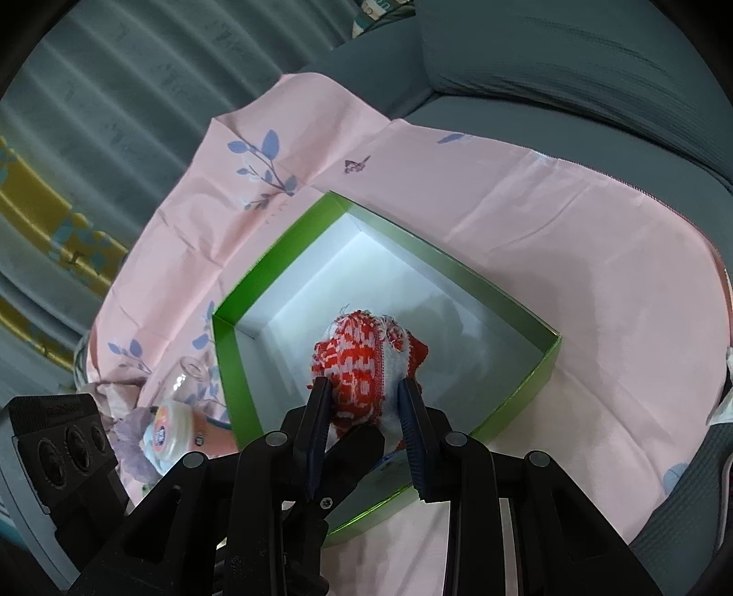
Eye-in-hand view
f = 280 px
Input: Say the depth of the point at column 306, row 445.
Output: ~3.0 inches
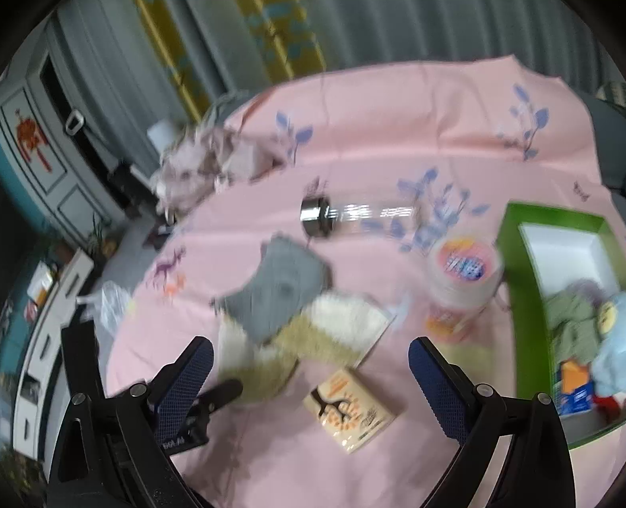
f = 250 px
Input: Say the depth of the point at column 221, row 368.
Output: ~10.4 inches
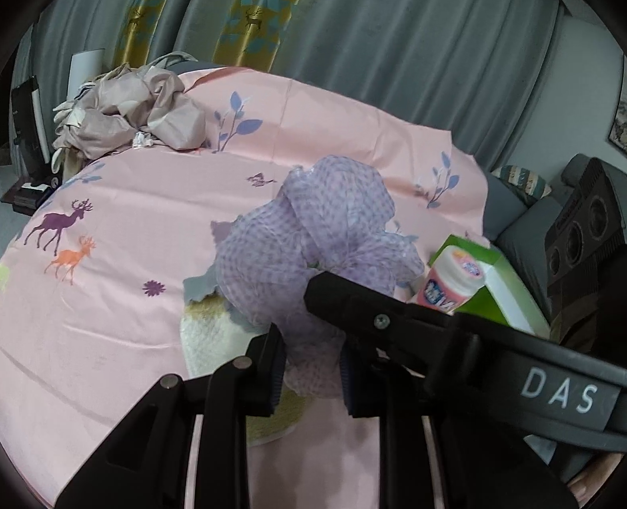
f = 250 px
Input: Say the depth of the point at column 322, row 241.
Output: ~4.0 inches
